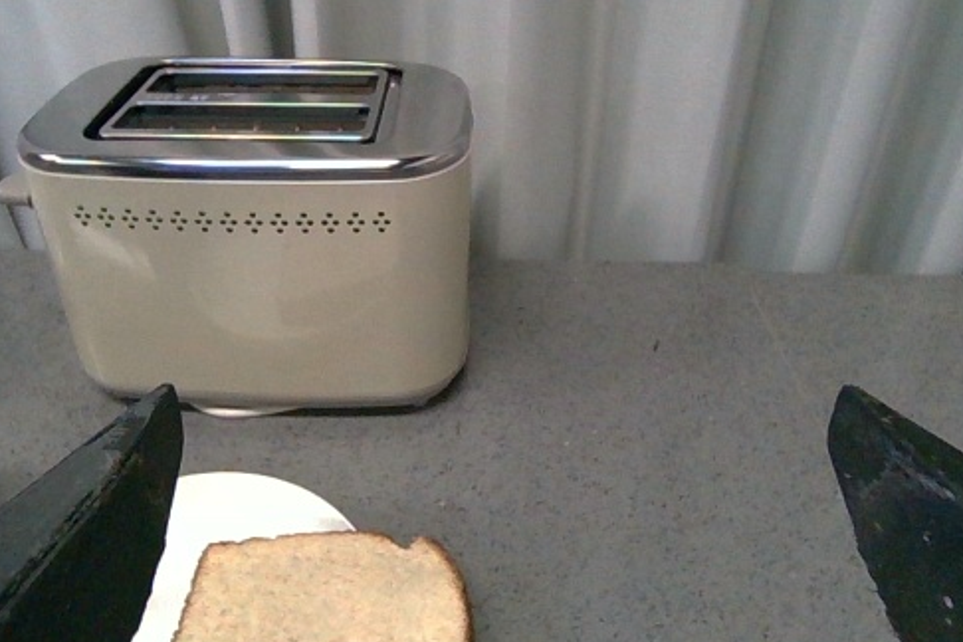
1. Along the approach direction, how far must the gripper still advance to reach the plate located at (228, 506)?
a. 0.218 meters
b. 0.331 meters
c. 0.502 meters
a. 0.218 meters
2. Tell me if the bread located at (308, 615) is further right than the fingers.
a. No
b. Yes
a. No
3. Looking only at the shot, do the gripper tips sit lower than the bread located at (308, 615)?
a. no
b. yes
a. no
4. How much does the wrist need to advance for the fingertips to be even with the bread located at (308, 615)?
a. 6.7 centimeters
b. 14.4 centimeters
b. 14.4 centimeters
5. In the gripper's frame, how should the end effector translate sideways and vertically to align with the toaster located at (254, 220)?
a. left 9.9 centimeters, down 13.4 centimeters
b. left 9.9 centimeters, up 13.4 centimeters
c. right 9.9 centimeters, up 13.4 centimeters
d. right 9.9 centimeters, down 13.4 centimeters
a. left 9.9 centimeters, down 13.4 centimeters
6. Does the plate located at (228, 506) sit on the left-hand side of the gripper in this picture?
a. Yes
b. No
a. Yes
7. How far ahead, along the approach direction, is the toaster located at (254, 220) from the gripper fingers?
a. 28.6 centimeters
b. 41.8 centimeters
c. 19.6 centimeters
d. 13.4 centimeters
a. 28.6 centimeters
